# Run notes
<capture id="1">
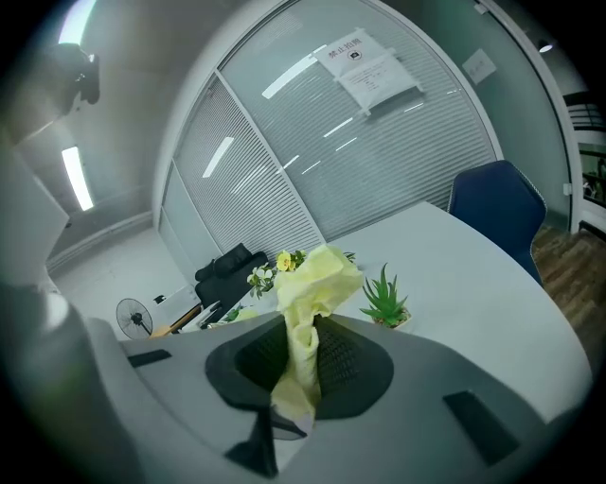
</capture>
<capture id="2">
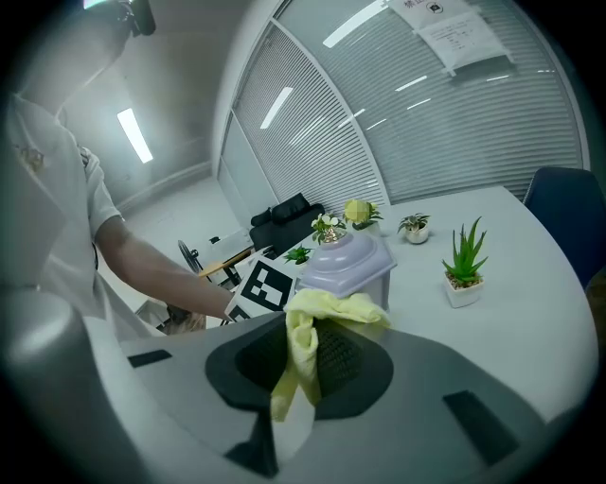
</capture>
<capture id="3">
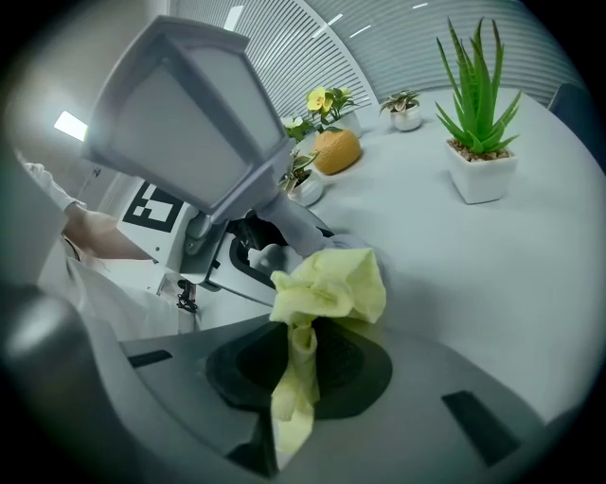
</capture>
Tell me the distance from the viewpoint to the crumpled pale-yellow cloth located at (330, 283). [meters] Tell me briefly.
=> Looks like 0.068 meters.
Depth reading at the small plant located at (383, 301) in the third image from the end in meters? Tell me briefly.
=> About 0.155 meters from the camera.
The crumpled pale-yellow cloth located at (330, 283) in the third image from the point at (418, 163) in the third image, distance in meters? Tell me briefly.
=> My estimate is 0.205 meters.
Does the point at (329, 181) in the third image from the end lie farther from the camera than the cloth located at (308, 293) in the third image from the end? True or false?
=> true
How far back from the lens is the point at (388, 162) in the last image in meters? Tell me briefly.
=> Depth: 0.184 meters.
